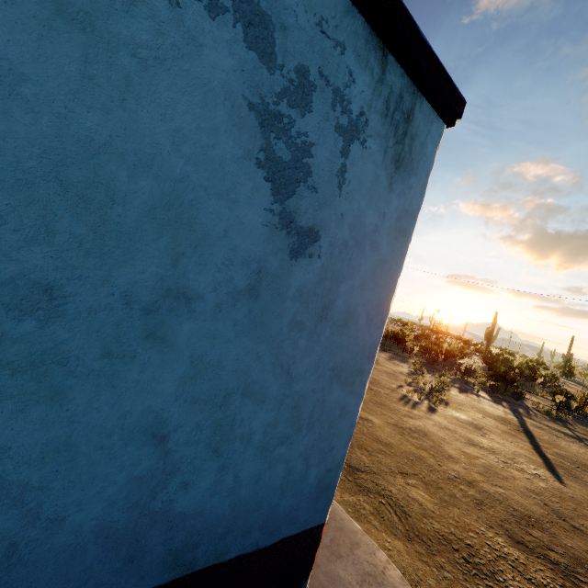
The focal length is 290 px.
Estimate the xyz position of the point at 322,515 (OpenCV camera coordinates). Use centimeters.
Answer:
(28, 212, 281)

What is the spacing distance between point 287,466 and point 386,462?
183 inches

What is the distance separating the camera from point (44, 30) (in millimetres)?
1148

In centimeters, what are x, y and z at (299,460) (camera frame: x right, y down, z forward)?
(5, 141, 248)

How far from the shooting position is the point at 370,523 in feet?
14.0

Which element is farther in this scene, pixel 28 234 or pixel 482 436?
pixel 482 436

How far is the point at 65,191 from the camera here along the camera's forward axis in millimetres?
1273

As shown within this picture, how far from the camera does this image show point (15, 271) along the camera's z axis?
123cm

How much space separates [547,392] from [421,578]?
33242 mm

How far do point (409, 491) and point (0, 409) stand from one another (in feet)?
19.8

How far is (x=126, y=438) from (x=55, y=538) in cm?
55

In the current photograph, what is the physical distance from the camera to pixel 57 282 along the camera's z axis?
1313mm

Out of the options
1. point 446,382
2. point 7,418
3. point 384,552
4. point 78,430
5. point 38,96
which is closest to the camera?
point 38,96

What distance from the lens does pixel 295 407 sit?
7.65 feet

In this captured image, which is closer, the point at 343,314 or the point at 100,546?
the point at 100,546

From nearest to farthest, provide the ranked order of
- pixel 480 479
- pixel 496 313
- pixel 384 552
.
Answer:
pixel 384 552, pixel 480 479, pixel 496 313

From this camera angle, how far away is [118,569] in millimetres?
1721

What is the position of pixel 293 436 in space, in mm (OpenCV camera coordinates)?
(-4, 1157, 2381)

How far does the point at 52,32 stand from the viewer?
3.81 feet

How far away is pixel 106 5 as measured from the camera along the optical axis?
1.24 meters

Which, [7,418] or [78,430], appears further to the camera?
[78,430]

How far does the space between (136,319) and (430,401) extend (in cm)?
1331

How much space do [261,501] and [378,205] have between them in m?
2.56
